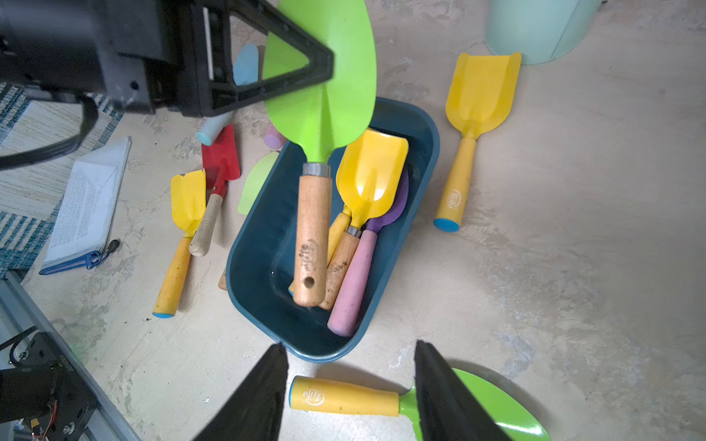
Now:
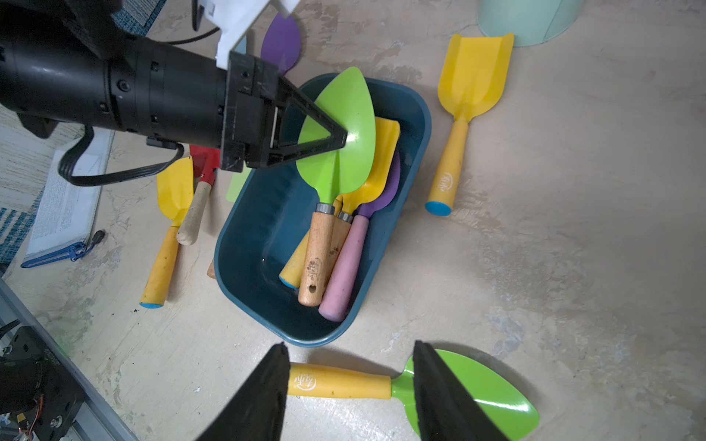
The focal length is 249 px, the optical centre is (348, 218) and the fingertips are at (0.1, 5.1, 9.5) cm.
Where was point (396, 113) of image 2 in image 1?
[404, 130]
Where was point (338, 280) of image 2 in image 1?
[347, 295]
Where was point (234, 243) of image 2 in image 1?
[244, 254]
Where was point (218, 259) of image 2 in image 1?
[230, 270]
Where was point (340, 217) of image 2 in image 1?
[349, 231]
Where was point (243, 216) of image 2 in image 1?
[253, 227]
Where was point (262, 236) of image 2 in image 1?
[272, 248]
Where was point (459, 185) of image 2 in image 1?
[467, 201]
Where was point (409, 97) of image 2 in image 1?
[417, 113]
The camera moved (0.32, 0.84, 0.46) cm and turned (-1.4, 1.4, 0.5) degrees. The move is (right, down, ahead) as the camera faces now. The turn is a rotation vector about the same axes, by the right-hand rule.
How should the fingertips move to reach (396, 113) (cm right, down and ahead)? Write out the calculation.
Match in image 1: (404, 130)
Lens distortion: small, but non-square pixels can throw off triangulation
Depth ~ 27.9 cm
Right of the camera ~ 5.4 cm
Down from the camera ~ -10.9 cm
From the fingertips = (right, down, depth) - fingertips = (5.4, -10.9, 27.9) - (0.1, 5.1, 9.5) = (5.3, -16.0, 18.4) cm
Would the fingertips close on that exact spot? no
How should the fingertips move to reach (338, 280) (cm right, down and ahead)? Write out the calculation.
Match in image 1: (347, 295)
Lens distortion: small
With the camera's turn undone = (347, 295) rotated by (1.4, -1.4, -0.5) degrees = (342, 288)
Shift in y = 288 - 280 = 8 px, too small to triangulate
Depth ~ 24.0 cm
Right of the camera ~ -0.9 cm
Down from the camera ~ 5.6 cm
From the fingertips = (right, down, depth) - fingertips = (-0.9, 5.6, 24.0) - (0.1, 5.1, 9.5) = (-1.0, 0.5, 14.5) cm
Would the fingertips close on that exact spot? no
